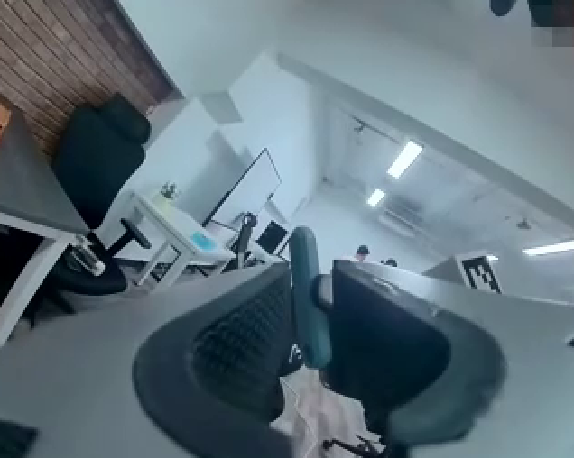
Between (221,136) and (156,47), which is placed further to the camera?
(221,136)

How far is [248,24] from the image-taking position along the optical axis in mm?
1460

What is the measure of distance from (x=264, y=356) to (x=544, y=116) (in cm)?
226.2

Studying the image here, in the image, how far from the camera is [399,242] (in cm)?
563.1

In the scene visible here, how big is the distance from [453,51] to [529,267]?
442.8 cm

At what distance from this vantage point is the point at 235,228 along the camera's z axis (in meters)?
3.200

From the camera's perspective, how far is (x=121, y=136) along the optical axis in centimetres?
129.9

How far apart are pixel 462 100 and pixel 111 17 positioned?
2088 millimetres

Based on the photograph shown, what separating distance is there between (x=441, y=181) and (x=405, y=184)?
0.784 m

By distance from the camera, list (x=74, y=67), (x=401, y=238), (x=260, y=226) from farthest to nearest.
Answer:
(x=401, y=238) → (x=260, y=226) → (x=74, y=67)

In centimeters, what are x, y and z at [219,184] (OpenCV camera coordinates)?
(-65.6, -40.5, 260.6)

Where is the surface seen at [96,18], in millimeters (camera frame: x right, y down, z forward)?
(-912, -864, 854)

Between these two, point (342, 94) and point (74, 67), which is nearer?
point (74, 67)

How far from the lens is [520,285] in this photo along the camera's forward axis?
447.7cm

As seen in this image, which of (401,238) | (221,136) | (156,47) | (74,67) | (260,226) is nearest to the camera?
(74,67)

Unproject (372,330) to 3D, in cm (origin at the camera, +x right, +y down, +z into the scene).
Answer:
(2.8, 3.6, 9.4)

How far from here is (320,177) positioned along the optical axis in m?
5.853

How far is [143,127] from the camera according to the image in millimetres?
1374

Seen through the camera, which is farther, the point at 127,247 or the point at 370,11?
the point at 127,247

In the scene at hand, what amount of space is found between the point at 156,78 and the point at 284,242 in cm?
341.0

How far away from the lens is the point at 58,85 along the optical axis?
0.955m

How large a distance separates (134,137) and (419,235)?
18.290ft

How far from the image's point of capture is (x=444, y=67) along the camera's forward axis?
1.435m
